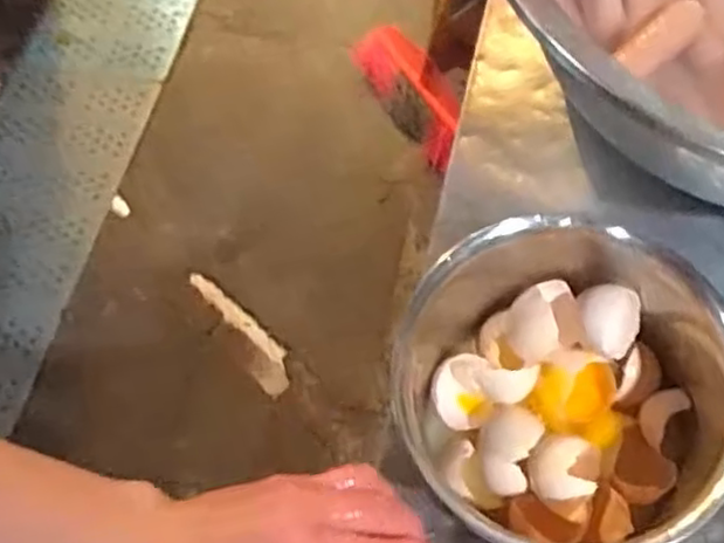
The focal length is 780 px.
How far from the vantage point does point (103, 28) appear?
1621mm

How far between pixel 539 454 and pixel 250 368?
0.926 metres

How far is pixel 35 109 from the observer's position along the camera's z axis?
157.0 centimetres

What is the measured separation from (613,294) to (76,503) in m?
0.293

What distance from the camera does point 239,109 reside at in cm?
166.2

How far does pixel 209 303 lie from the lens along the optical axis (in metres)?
1.371

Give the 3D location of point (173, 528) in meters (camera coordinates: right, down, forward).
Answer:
(-0.088, 0.124, 0.398)

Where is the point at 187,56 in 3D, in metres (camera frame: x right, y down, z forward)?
(-0.331, -0.425, 1.628)

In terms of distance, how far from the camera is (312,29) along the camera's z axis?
5.333 feet

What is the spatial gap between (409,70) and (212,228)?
44.4 centimetres

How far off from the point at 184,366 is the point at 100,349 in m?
0.138

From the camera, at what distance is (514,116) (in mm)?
590

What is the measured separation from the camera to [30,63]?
64.38 inches

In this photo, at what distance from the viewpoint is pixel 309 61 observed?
1637 mm

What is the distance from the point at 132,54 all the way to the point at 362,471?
137.3 centimetres

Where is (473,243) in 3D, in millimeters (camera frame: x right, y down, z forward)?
(60, -15, 410)

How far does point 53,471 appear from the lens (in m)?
0.401

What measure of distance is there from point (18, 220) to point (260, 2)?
2.009 feet
